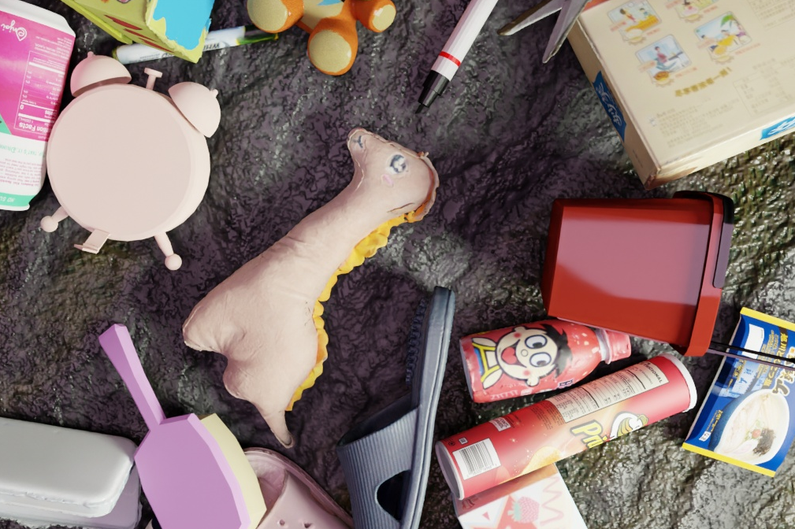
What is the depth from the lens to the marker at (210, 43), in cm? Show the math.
Edges: (115, 59), (275, 34)
Actual size across the view ≈ 14.0 cm
Size in the image = √((275 - 115)² + (59 - 34)²) = 162 px
Focal length ≈ 720 px
Distance from the camera = focal length · actual size / size in the image = 720 · 14.0 / 162 = 62.2 cm
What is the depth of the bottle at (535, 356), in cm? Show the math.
Edges: (464, 371), (630, 339)
Actual size across the view ≈ 14.5 cm
Size in the image = √((630 - 464)² + (371 - 339)²) = 169 px
Distance from the camera = focal length · actual size / size in the image = 720 · 14.5 / 169 = 61.8 cm
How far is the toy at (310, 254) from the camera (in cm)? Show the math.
Edges: (383, 137), (234, 397)
Actual size across the view ≈ 26.3 cm
Size in the image = √((383 - 234)² + (397 - 137)²) = 300 px
Distance from the camera = focal length · actual size / size in the image = 720 · 26.3 / 300 = 63.1 cm
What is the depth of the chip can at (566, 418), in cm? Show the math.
Edges: (442, 474), (689, 375)
Actual size across the view ≈ 22.4 cm
Size in the image = √((689 - 442)² + (474 - 375)²) = 266 px
Distance from the camera = focal length · actual size / size in the image = 720 · 22.4 / 266 = 60.6 cm
